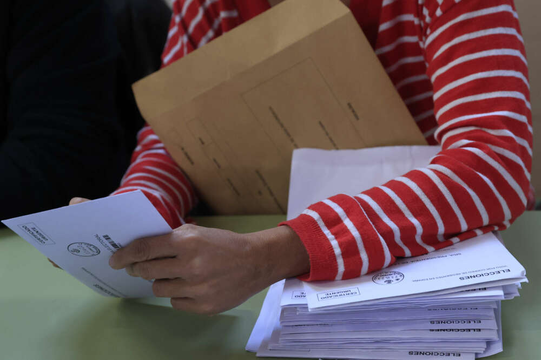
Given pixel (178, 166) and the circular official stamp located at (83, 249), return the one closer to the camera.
The circular official stamp located at (83, 249)
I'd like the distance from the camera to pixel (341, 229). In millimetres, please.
735 mm
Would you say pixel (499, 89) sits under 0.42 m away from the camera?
Nope
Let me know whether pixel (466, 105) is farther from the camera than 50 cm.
Yep
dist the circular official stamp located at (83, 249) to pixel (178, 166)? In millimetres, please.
339 mm
